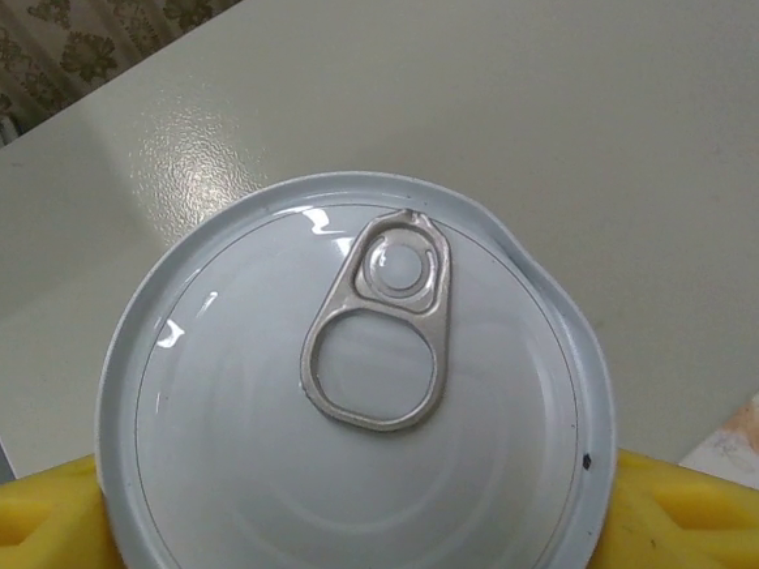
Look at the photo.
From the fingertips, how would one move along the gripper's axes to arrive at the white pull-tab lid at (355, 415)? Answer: right by 0 mm, then up by 22 mm, then back by 12 mm
